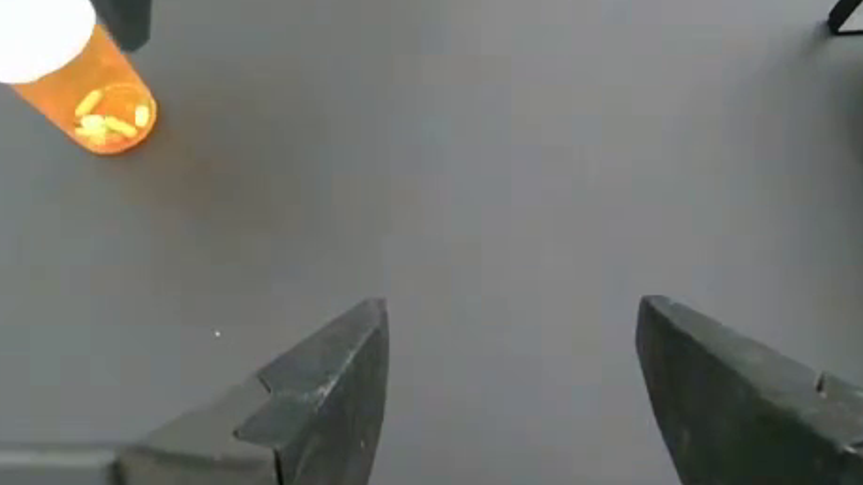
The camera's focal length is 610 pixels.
The gripper's vertical error to the white cap at (27,25), expressed in its own frame, is 43 millimetres up.
From the hand's current position, the white cap at (27,25) is to the left.
The camera is separated from the white cap at (27,25) by 224 millimetres.
